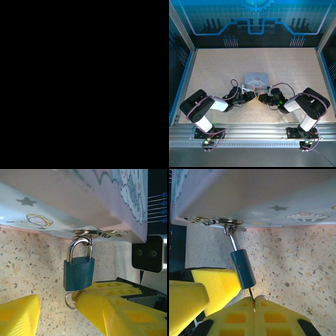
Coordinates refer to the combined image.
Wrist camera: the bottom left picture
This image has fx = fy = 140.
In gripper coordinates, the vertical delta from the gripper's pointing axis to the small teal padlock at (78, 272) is 1.3 cm up.
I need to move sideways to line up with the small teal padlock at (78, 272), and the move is 0.5 cm to the right.
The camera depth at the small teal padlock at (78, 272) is 10.2 cm.
